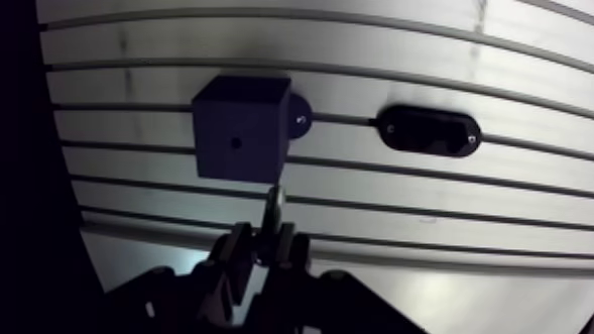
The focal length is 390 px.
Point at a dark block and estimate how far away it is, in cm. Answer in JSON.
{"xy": [241, 104], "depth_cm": 29.4}
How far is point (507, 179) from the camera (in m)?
0.40
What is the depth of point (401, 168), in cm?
40.6
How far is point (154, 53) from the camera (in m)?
0.34
